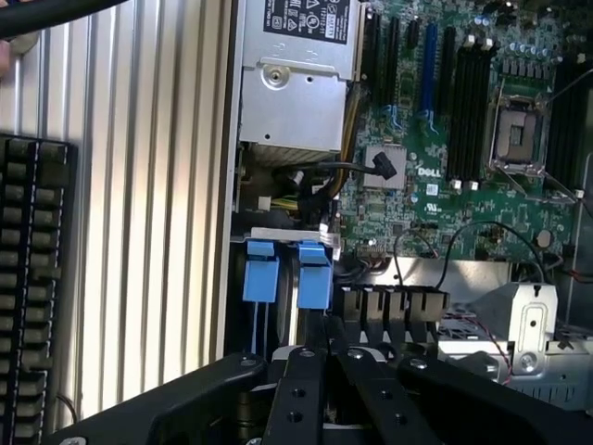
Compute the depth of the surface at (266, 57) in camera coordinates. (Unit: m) 0.211 metres.
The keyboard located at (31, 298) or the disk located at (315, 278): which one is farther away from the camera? The keyboard.
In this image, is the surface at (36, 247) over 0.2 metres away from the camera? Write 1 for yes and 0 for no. 1
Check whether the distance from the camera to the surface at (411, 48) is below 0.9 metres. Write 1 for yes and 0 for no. 1
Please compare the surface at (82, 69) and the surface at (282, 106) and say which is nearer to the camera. The surface at (282, 106).
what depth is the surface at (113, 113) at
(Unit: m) 0.357 metres.
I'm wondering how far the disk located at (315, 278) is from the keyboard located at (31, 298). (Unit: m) 0.266 metres.
